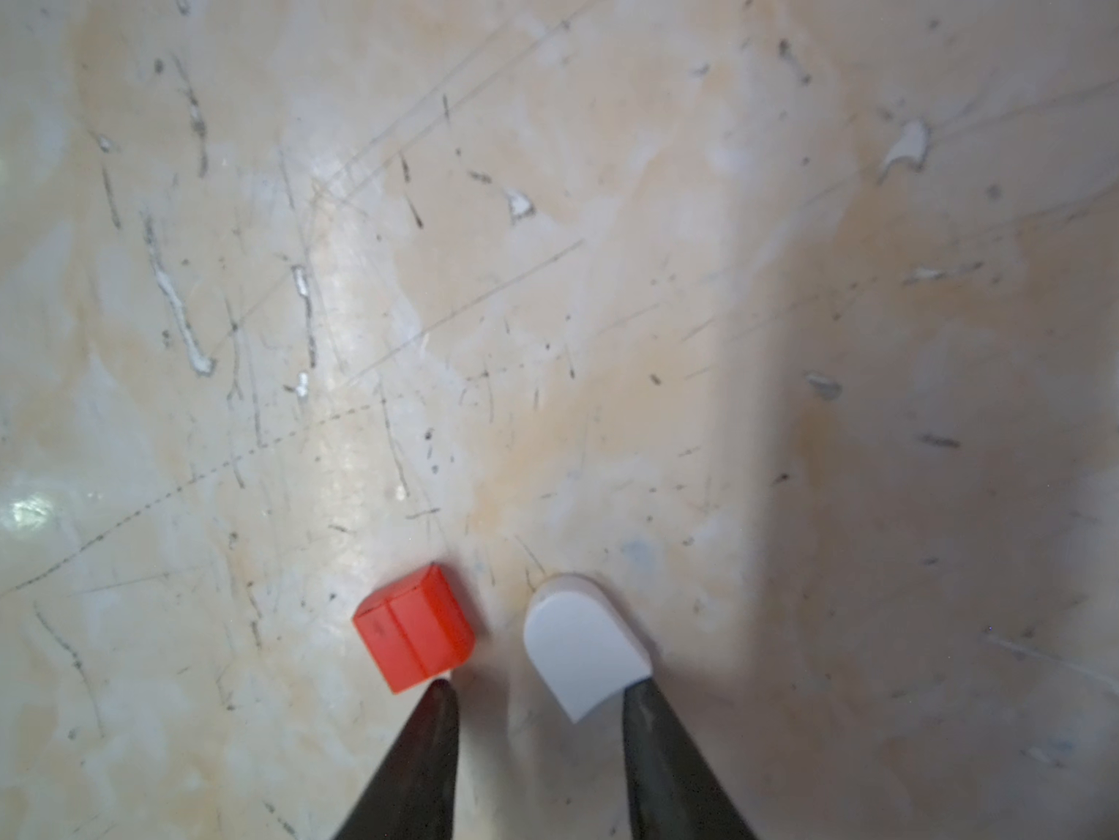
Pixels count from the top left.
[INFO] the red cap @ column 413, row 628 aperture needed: 1.8 cm.
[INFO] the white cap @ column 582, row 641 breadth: 1.9 cm.
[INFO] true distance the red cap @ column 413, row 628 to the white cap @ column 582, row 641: 3.1 cm.
